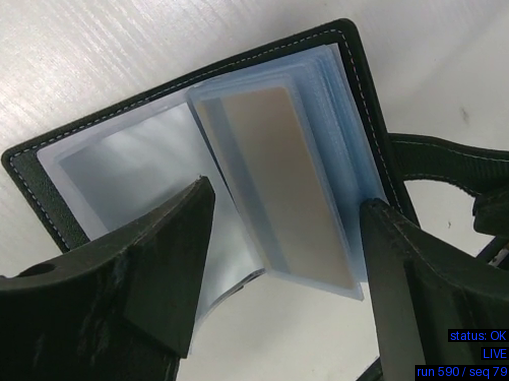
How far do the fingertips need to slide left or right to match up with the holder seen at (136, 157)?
0.060 meters to the left.

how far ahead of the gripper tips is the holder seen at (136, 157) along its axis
Estimated 0.021 meters.

